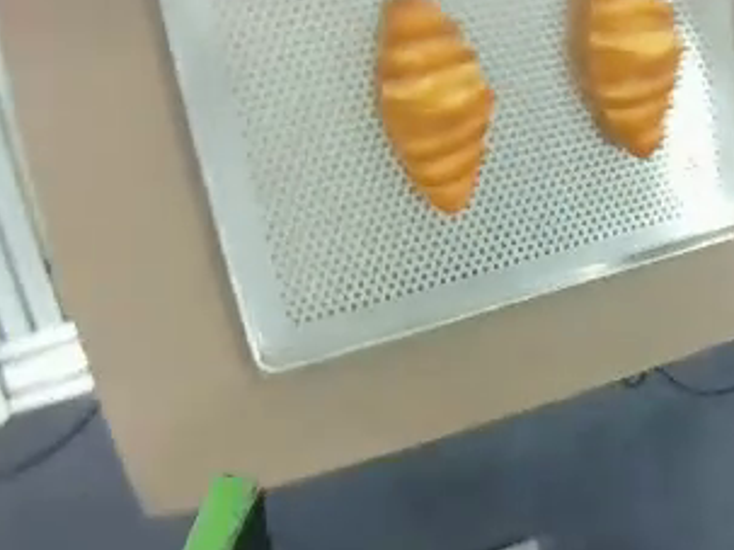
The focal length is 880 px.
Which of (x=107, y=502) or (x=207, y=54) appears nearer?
(x=207, y=54)

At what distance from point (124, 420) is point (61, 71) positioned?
239 mm

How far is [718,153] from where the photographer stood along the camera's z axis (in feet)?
2.07

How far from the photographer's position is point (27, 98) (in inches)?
20.49

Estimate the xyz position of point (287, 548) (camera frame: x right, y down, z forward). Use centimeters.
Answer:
(-17.0, 54.1, 169.3)

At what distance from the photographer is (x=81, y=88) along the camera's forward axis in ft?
1.73

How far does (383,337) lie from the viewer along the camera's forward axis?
601mm

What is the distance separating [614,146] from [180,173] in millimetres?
304

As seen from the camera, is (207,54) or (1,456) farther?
(1,456)

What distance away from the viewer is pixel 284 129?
559 millimetres

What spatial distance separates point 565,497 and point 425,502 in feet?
1.03

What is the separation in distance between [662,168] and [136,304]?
38.9cm

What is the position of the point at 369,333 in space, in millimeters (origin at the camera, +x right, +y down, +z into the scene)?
(1, 40, 608)

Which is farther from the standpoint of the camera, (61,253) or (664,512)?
(664,512)

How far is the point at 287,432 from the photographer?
0.63 meters

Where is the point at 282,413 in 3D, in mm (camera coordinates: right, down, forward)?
(-62, 98, 621)

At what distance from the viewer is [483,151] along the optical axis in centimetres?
59.2

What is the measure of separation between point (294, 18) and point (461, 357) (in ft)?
0.88

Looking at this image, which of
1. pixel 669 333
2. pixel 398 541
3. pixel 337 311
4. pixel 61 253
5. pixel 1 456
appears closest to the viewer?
pixel 61 253

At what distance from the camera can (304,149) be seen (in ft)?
1.86

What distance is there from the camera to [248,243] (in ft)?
1.89

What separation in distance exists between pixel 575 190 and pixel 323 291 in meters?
0.19

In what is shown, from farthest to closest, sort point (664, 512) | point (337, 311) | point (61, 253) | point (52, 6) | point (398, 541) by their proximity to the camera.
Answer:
point (664, 512) → point (398, 541) → point (337, 311) → point (61, 253) → point (52, 6)
